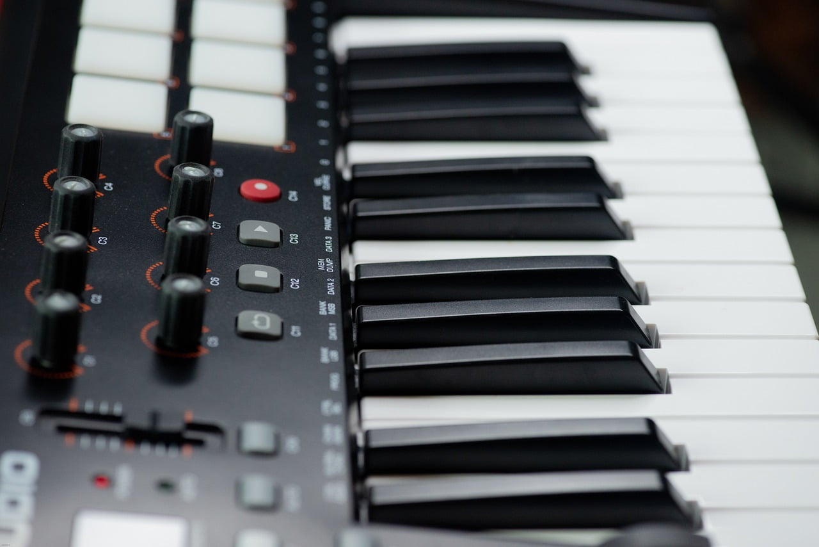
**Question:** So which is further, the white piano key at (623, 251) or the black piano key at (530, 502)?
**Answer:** The white piano key

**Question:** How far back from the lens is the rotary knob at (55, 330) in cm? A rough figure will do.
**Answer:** 38 cm

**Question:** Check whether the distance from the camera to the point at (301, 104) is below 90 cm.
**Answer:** Yes

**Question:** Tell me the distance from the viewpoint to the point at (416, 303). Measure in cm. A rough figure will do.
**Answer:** 46 cm

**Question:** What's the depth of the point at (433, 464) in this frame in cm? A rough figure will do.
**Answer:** 41 cm

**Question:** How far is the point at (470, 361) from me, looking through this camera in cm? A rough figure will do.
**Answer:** 43 cm

